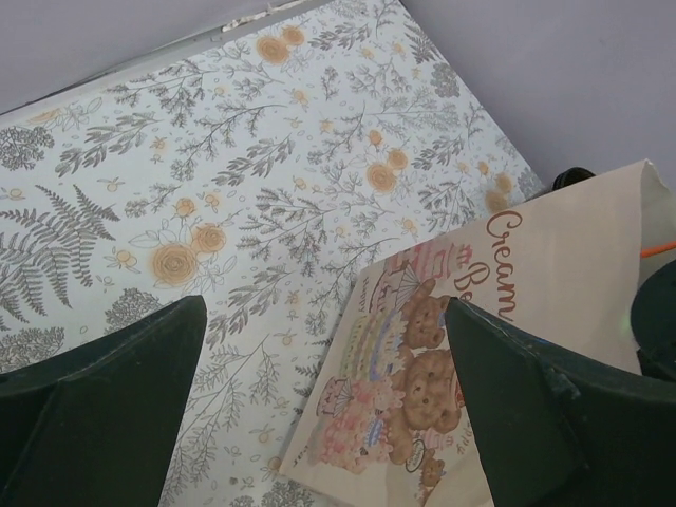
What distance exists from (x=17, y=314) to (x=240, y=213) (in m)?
0.204

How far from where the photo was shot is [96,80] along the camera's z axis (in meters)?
0.405

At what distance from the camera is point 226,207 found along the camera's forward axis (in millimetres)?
417

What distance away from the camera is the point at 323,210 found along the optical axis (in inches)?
18.15

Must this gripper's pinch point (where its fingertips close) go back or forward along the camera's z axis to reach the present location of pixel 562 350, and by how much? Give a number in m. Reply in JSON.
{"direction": "back", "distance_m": 0.052}

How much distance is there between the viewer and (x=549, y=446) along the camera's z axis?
8.1 centimetres

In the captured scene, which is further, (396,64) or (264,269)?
(396,64)

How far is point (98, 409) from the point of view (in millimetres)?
82

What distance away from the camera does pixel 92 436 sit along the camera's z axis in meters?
0.080

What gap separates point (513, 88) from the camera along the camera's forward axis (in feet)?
2.026

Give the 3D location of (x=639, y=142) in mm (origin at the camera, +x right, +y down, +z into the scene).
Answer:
(416, -155, 550)

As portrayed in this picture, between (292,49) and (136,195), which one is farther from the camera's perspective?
(292,49)

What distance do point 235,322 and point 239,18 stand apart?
1.203 ft

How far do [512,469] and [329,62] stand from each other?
52.7cm

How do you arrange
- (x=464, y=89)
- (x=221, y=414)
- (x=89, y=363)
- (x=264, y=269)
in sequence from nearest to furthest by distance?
(x=89, y=363), (x=221, y=414), (x=264, y=269), (x=464, y=89)

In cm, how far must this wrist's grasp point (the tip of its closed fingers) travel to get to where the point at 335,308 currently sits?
28.4

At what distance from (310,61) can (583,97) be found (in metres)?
0.378

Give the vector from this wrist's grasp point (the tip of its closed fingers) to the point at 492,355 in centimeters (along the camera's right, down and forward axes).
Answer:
(4.4, 0.8, -4.0)

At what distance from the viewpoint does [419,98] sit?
57.5 centimetres

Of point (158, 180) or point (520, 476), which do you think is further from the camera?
point (158, 180)

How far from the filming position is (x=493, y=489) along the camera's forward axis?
0.356 ft

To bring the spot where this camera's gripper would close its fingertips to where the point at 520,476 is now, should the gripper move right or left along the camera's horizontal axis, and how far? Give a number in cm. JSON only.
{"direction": "right", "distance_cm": 4.5}

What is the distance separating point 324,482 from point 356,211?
0.281 metres

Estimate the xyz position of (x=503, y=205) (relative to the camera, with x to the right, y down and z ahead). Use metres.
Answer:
(0.243, -0.073, 0.578)

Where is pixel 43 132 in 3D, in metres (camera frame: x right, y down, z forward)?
(-0.258, -0.113, 0.370)

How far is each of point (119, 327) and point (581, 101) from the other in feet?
2.081

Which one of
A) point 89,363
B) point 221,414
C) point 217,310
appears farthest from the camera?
point 217,310
